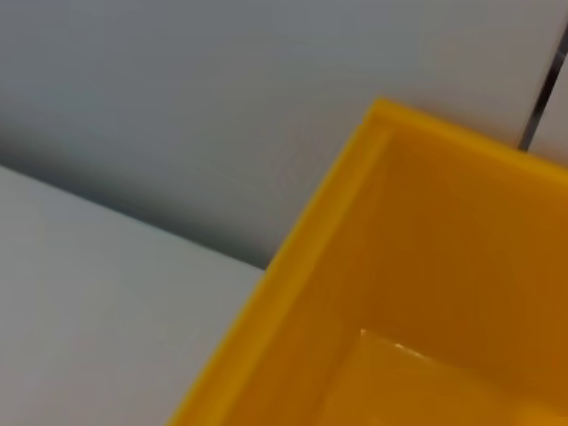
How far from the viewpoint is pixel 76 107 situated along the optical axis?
0.473m

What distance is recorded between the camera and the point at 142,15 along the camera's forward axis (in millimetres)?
417

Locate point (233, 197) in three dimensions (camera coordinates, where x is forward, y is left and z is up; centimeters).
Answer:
(47.7, 2.6, 0.8)

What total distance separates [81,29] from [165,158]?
77 mm

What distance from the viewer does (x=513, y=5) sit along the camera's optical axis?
0.346 meters

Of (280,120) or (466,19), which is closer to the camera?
(466,19)

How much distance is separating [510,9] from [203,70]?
14.7 cm

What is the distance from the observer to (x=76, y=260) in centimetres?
45.7

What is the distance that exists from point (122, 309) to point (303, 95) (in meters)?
0.131

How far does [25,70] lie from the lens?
18.39 inches

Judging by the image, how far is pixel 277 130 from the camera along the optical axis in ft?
1.424

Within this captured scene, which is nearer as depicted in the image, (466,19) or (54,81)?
(466,19)

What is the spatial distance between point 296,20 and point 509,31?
90 millimetres

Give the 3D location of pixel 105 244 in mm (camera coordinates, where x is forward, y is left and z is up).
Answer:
(466, 87, -15)

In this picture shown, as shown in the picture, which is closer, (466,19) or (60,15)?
(466,19)

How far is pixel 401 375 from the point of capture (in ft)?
1.440

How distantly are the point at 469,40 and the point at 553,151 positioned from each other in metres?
0.062

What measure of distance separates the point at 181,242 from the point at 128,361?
0.079 m

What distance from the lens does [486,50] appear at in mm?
364

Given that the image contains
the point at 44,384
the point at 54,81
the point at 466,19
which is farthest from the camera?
the point at 54,81

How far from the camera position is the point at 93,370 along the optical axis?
1.365ft

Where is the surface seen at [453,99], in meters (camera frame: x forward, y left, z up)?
(0.386, -0.071, 0.048)

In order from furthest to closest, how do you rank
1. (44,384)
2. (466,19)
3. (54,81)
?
(54,81), (44,384), (466,19)
